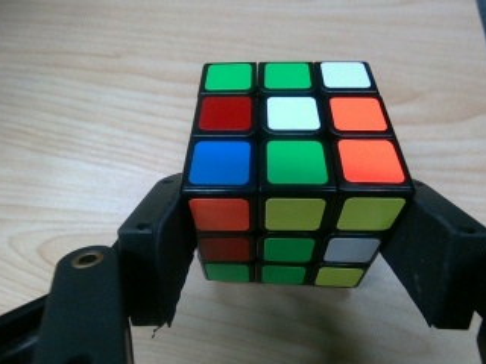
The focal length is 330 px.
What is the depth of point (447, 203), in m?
0.076
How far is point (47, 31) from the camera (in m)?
0.237
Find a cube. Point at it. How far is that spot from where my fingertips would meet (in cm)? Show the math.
Where the fingertips would meet: pixel (280, 200), depth ≈ 11.2 cm
Cube: pixel (298, 187), depth ≈ 7.3 cm
Forward = object depth - fingertip depth = 7.3 - 11.2 = -3.9 cm
Right of the fingertips ≈ 0.1 cm
Down from the fingertips ≈ -0.5 cm
Total distance = √(forward² + right² + down²) = √((-3.9)² + 0.1² + (-0.5)²) = 3.9 cm
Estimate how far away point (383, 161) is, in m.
0.076
